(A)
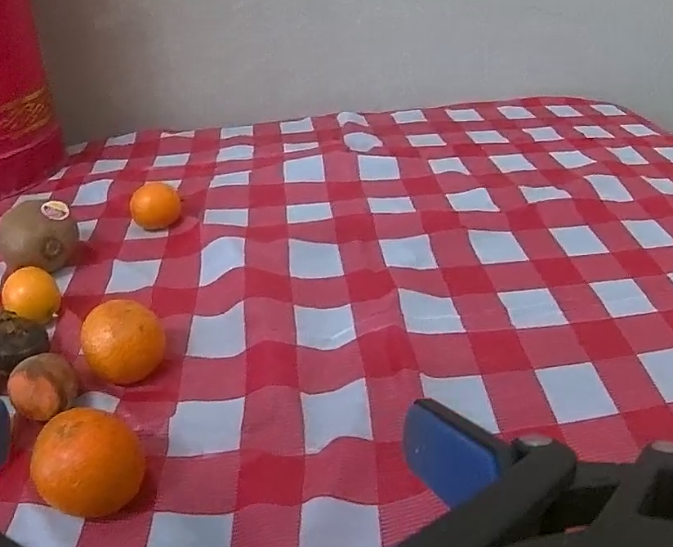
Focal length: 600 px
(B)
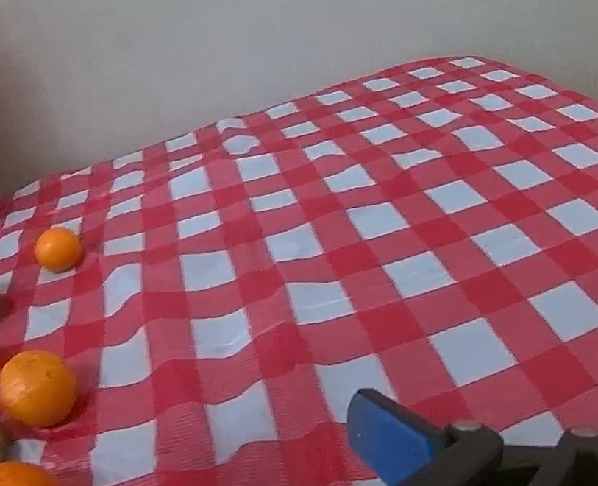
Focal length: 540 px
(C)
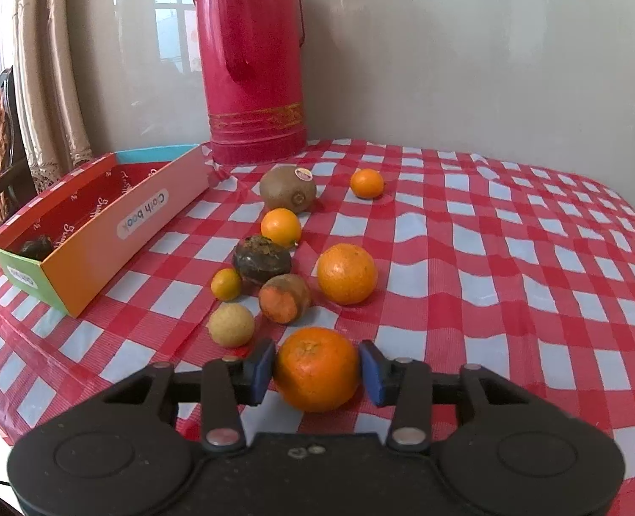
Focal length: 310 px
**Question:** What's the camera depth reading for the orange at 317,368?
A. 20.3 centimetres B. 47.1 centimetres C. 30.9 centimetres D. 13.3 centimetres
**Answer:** D. 13.3 centimetres

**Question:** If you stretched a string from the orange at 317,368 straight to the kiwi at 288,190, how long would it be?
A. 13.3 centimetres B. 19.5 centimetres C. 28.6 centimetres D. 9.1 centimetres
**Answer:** B. 19.5 centimetres

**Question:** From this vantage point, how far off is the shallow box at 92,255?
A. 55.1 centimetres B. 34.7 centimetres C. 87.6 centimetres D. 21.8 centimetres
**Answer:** D. 21.8 centimetres

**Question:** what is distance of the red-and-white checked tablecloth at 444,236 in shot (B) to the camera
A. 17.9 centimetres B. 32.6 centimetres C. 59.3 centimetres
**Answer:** B. 32.6 centimetres

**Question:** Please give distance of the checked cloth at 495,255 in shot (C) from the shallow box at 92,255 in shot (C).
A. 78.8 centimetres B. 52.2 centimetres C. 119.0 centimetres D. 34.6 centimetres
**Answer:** D. 34.6 centimetres

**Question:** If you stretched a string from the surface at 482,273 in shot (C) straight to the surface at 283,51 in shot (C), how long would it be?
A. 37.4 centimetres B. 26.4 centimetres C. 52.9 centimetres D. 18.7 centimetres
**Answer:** A. 37.4 centimetres

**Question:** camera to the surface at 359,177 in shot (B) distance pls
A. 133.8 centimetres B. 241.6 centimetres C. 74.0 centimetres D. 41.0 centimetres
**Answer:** D. 41.0 centimetres

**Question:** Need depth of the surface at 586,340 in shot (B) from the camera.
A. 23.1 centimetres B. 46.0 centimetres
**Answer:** A. 23.1 centimetres

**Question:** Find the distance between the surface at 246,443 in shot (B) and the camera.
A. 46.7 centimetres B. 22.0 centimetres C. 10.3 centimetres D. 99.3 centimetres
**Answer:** B. 22.0 centimetres

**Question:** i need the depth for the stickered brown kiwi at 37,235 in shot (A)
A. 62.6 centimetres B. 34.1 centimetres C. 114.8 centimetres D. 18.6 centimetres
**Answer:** B. 34.1 centimetres

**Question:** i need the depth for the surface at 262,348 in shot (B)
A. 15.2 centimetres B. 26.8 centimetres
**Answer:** B. 26.8 centimetres

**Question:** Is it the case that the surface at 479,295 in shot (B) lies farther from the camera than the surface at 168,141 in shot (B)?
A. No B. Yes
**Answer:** A. No

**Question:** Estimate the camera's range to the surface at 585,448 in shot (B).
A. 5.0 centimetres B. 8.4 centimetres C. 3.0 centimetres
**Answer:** B. 8.4 centimetres

